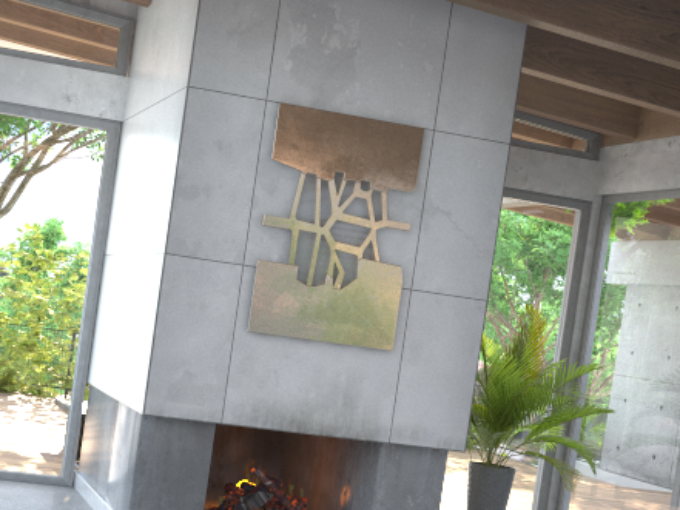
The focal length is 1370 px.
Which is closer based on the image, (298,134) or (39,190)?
(298,134)

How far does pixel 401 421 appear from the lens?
8336 millimetres

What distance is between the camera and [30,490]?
9264mm

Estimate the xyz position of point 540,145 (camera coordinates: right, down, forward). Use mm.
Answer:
(1555, -846, 10983)

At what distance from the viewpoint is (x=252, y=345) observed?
26.3 feet

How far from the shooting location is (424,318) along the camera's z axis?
8389 mm

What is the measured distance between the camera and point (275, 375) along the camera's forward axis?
8077 millimetres

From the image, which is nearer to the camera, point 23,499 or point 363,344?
point 363,344

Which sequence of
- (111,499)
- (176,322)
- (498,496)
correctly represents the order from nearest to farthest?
(176,322) → (111,499) → (498,496)

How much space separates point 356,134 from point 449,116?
2.03 feet

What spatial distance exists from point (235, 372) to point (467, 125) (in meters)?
2.07

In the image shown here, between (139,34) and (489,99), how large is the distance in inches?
106

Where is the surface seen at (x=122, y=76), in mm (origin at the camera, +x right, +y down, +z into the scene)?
(-1568, -1288, 9880)

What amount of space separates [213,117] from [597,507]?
179 inches

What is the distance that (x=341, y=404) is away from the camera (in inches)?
323

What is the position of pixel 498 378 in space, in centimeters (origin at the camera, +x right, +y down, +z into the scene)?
(112, 88, 983)

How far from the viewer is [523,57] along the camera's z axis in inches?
359

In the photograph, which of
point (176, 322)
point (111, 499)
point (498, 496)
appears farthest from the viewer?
point (498, 496)

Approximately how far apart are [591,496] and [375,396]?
3.01 metres

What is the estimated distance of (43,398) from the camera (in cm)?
974

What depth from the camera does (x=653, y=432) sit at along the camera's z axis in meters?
9.93

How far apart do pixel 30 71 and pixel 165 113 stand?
174 cm

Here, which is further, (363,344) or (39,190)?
(39,190)
